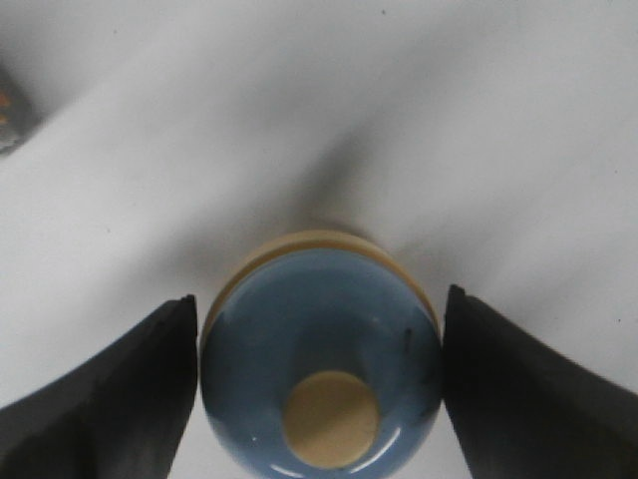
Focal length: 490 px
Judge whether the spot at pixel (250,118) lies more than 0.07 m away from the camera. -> yes
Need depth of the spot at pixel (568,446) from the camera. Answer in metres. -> about 0.071 m
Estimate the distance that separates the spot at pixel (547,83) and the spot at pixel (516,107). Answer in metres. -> about 0.013 m
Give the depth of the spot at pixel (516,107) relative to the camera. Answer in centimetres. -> about 16.4 cm
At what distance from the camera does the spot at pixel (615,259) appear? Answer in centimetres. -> about 17.2 cm
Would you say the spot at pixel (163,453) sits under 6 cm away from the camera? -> no
